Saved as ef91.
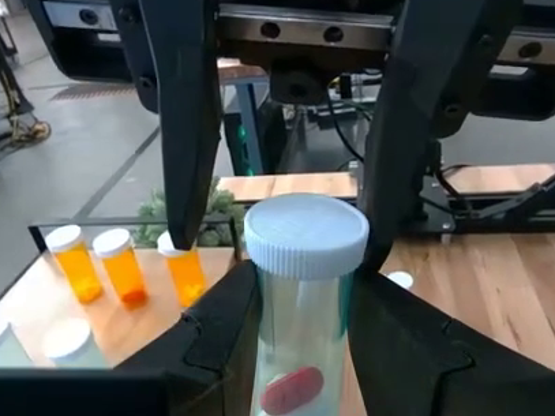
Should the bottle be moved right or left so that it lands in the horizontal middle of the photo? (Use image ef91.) right
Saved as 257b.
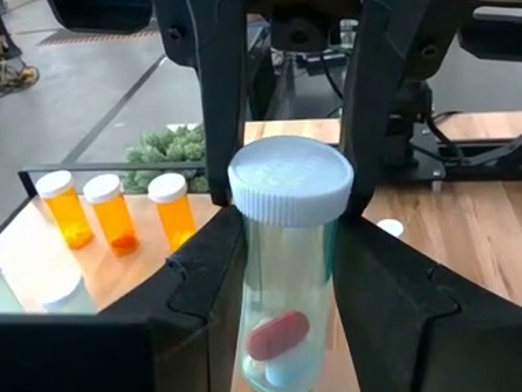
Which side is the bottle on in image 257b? left
